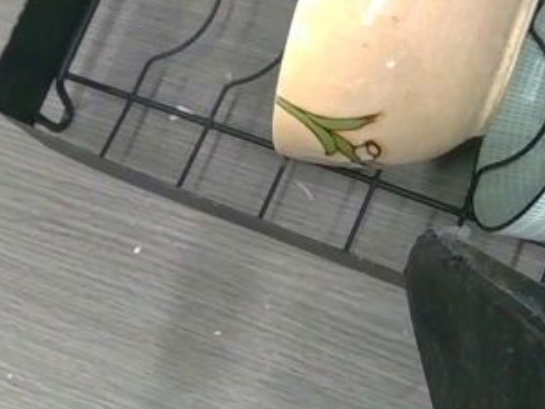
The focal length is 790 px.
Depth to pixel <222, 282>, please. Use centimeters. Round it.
34cm
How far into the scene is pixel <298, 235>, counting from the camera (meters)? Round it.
0.33m
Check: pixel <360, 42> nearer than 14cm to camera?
no
